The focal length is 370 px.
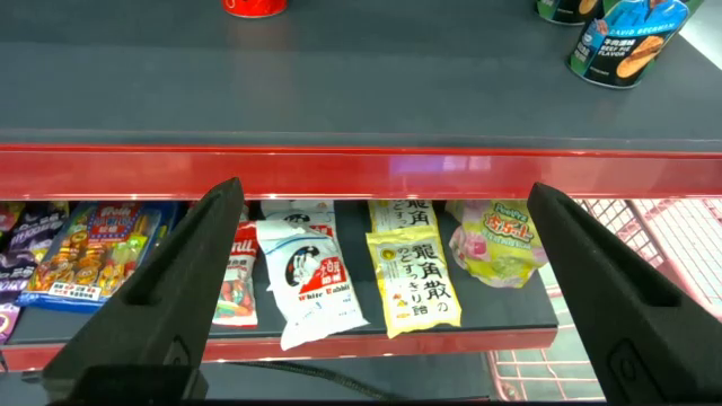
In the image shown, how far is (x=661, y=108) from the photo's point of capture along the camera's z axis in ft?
0.949

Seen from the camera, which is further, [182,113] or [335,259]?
[335,259]

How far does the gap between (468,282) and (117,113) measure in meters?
0.567

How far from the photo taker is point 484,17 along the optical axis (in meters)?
0.382

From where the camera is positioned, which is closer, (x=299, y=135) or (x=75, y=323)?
(x=299, y=135)

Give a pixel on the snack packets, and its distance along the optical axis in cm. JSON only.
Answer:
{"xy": [416, 281], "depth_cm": 61.5}

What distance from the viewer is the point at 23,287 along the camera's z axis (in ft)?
1.894

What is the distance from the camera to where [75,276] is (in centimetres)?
57.3

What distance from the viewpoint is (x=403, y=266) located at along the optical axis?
62.9cm

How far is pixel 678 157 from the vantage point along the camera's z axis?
27.4cm

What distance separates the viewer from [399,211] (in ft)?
2.307

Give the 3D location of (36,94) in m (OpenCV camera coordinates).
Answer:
(-0.235, -0.086, 0.277)

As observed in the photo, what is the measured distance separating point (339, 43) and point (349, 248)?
0.399 m

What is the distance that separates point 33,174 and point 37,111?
0.162 ft

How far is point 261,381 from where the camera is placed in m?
0.868

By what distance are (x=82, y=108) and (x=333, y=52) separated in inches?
7.66

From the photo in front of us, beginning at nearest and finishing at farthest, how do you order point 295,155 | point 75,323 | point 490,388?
point 295,155, point 75,323, point 490,388

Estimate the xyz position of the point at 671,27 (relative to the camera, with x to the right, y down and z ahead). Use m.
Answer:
(0.242, -0.139, 0.282)
